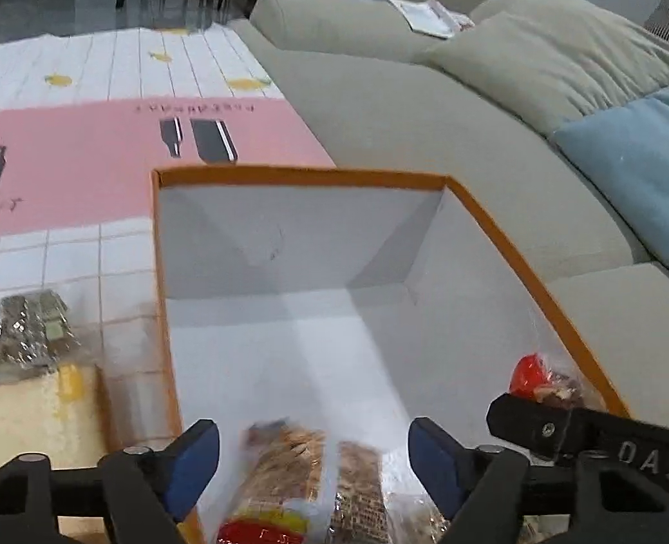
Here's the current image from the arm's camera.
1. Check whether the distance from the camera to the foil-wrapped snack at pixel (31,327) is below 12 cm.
nope
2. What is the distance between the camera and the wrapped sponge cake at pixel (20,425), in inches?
about 8.2 in
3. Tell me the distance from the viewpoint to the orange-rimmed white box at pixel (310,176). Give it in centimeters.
about 30.1 cm
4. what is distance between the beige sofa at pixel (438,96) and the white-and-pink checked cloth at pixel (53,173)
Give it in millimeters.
about 655 mm
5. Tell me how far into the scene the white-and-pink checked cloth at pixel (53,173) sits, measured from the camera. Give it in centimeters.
about 42.2 cm
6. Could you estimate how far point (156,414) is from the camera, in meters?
about 0.265 m
